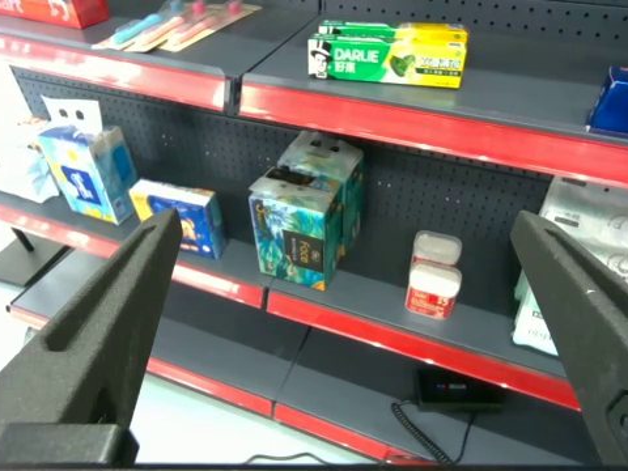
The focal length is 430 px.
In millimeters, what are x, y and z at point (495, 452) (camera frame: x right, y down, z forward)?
(388, 464, 904)

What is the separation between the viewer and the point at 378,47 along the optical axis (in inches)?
19.57

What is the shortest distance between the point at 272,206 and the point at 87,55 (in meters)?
0.323

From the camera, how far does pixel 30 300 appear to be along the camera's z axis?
3.614 ft

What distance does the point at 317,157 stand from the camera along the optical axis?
29.50 inches

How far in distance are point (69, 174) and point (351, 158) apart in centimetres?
53.3

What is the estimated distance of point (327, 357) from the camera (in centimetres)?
104.3

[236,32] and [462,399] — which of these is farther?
[462,399]

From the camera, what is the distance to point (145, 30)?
608 mm

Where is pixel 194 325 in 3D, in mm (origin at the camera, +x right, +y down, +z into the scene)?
(-302, 228, 1088)

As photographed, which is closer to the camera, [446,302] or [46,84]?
[446,302]

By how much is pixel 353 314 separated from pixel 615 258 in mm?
423

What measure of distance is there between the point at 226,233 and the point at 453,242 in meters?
0.434

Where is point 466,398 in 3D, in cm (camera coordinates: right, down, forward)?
(34.6, 37.0, 96.3)

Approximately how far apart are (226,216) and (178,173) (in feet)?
0.630

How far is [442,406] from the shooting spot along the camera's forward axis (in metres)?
0.954

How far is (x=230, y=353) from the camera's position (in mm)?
1035

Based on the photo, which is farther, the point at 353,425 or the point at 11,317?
the point at 11,317

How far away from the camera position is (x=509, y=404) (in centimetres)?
97.7

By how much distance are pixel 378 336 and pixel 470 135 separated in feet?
1.270

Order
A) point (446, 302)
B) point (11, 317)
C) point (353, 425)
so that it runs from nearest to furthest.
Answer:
point (446, 302), point (353, 425), point (11, 317)

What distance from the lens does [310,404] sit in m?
0.957

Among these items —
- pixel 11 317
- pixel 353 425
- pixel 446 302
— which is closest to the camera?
pixel 446 302
